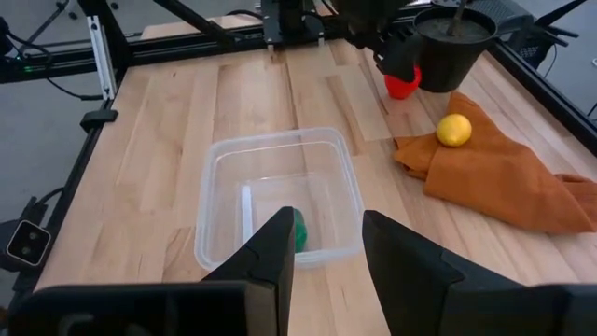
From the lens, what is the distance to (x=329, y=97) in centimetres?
52.8

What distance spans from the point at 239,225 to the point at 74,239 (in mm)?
213

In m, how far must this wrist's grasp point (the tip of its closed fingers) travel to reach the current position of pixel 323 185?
0.300

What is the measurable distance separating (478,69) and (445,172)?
0.299 meters

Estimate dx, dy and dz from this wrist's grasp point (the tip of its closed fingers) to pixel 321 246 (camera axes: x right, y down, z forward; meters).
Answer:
(0.018, 0.069, 0.245)

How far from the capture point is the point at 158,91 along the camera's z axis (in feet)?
1.888

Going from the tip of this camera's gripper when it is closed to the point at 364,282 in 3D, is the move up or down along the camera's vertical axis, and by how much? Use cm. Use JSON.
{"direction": "down", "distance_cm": 10.1}

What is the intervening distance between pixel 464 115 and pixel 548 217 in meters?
0.182

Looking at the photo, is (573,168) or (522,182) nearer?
(522,182)

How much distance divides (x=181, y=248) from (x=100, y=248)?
0.104 m

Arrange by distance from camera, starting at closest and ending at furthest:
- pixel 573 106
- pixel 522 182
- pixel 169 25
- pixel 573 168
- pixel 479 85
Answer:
pixel 522 182 → pixel 573 168 → pixel 573 106 → pixel 479 85 → pixel 169 25

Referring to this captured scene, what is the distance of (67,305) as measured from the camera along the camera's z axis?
0.118 ft

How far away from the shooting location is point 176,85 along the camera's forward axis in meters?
0.585

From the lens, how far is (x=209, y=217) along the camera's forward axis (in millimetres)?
310

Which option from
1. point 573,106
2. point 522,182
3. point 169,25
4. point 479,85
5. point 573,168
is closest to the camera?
point 522,182

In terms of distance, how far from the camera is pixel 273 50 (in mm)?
640

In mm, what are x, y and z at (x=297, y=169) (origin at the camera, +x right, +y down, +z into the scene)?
(0, -3, 428)

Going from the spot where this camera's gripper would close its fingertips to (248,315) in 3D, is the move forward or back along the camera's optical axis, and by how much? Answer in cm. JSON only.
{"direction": "back", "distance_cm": 6.9}

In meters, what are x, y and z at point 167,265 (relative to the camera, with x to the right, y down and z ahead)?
(-0.152, 0.110, 0.352)

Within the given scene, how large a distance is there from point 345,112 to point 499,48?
33.9cm

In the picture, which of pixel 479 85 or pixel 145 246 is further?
pixel 479 85

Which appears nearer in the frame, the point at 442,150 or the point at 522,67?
the point at 442,150

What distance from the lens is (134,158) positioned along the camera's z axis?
1.531ft

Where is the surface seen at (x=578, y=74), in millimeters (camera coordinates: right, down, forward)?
(1295, -448, 1381)

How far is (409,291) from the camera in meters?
0.075

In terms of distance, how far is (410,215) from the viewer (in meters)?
0.373

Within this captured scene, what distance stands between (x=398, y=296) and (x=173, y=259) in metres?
0.333
